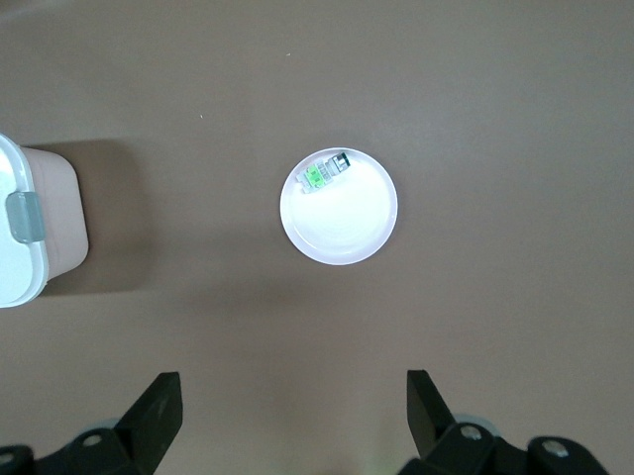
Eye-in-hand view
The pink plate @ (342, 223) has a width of 18.7 centimeters.
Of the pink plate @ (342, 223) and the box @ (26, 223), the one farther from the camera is the pink plate.
